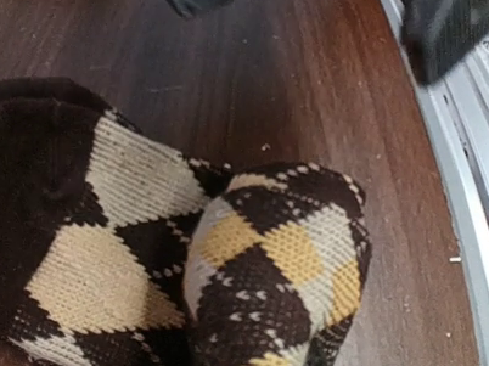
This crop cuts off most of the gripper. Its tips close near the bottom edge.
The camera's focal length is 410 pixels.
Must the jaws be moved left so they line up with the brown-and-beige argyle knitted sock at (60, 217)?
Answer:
Yes
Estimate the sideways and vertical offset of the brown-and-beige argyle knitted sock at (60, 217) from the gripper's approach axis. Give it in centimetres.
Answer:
Shift 5.8 cm left and 2.3 cm up.
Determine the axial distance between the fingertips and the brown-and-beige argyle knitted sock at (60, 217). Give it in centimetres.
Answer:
2.5 cm more.
